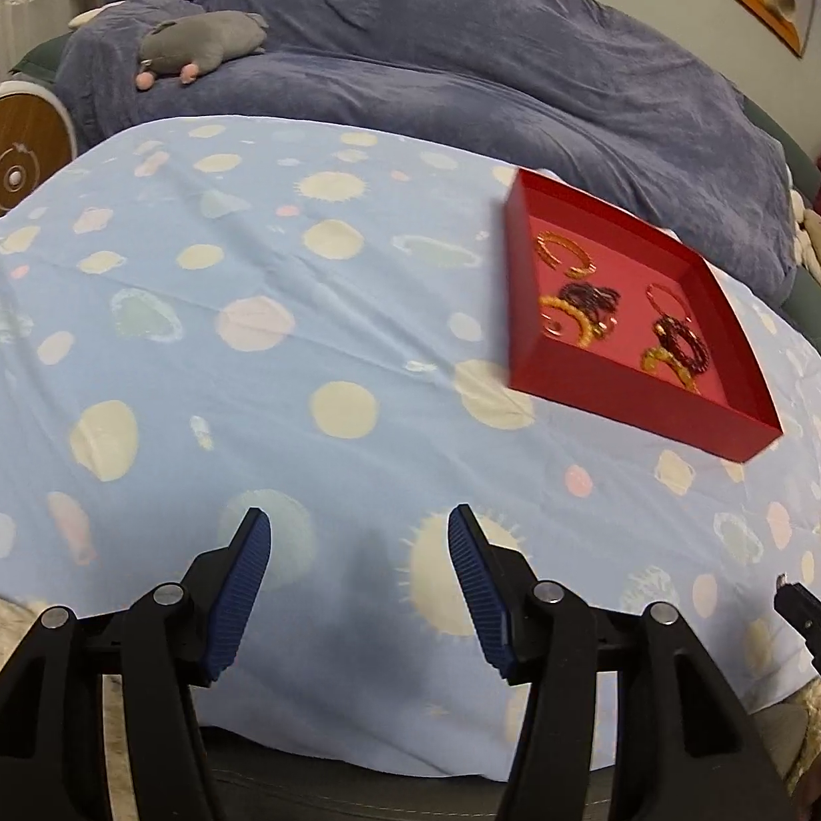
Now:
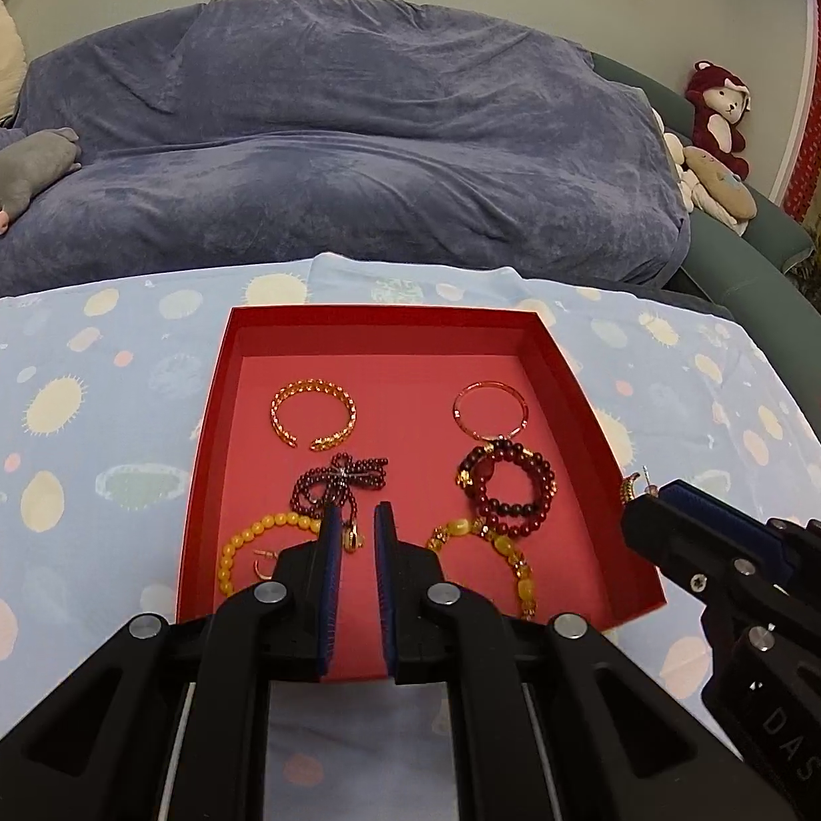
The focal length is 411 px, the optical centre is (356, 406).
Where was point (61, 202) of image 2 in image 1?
[255, 72]
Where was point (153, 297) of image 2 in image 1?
[412, 149]
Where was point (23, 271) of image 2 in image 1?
hidden
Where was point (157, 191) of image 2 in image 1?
[358, 87]
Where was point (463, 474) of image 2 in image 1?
[659, 327]
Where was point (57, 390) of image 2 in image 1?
[332, 177]
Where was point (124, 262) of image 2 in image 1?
hidden
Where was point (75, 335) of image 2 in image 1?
[339, 150]
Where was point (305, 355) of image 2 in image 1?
[551, 223]
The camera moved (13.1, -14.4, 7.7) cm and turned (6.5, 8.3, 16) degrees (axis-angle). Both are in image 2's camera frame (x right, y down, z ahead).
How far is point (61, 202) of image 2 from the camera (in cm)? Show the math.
In image 1: (255, 72)
Lens distortion: too large to triangulate
Estimated depth ≈ 68.5 cm
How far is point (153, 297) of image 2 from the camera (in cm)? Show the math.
In image 1: (412, 149)
Lens distortion: too large to triangulate
Estimated depth ≈ 37.4 cm
